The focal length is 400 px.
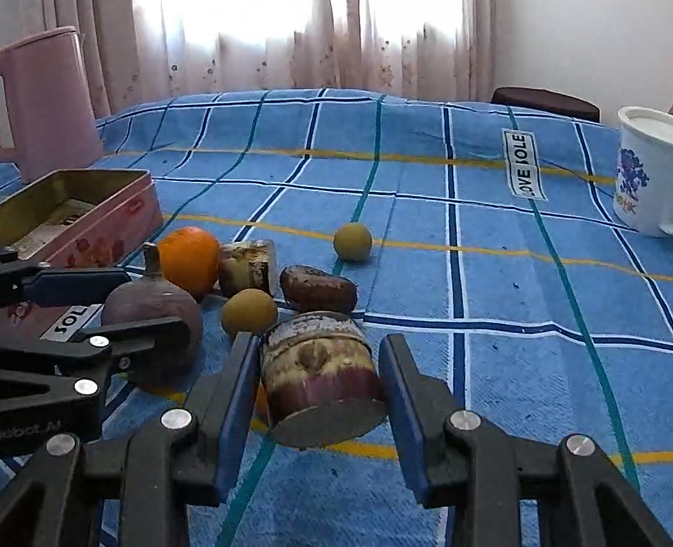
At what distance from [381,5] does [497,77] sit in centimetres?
113.4

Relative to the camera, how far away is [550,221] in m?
0.296

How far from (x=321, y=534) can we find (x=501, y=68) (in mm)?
2662

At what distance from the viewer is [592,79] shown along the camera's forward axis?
5.762ft

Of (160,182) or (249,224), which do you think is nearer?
(249,224)

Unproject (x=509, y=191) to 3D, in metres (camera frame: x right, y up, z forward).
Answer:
(0.164, 0.074, 0.343)

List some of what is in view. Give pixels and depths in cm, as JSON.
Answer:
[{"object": "pink jug", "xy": [35, 100], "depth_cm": 38.3}, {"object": "purple fruit", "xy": [152, 300], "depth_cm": 16.5}]

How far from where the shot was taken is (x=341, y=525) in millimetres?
120

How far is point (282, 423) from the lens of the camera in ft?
0.313

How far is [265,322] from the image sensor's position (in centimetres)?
19.6

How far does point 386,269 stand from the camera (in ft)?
0.821

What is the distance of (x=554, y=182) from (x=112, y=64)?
115.2 cm

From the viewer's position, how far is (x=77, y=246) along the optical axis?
0.732 ft

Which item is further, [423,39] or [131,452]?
[423,39]

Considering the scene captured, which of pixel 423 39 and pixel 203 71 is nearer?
pixel 203 71

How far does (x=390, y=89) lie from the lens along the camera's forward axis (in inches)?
65.83

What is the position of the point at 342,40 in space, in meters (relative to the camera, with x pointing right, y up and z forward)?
(0.032, 0.895, 1.343)

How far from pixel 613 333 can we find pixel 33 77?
2.172 feet
